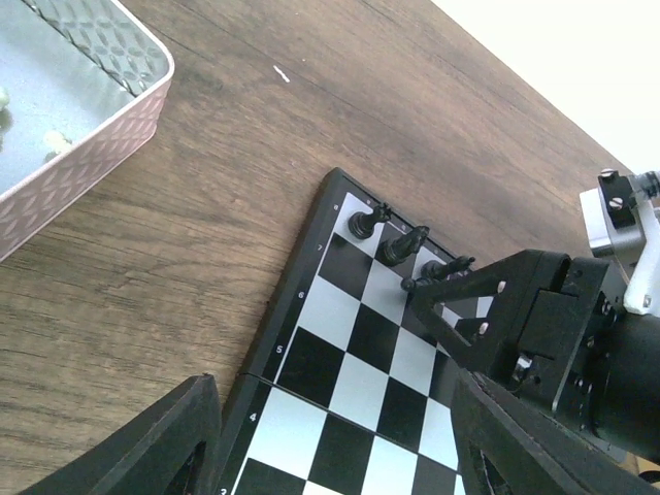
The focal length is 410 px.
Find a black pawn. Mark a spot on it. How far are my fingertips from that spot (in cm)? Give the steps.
Where the fingertips would meet: pixel (336, 398), depth ≈ 9.5 cm
Black pawn: pixel (363, 222), depth ≈ 24.8 cm
Ahead = object depth − fingertip depth = 24.8 − 9.5 = 15.3 cm
Right of the fingertips ≈ 1.7 cm
Down from the fingertips ≈ -5.2 cm
Straight-line distance = √(ahead² + right² + down²) = √(15.3² + 1.7² + (-5.2)²) = 16.2 cm
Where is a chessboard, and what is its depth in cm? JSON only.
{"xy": [337, 406], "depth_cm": 20.7}
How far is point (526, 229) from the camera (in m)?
0.41
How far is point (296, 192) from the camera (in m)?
0.26
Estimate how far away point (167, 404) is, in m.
0.07
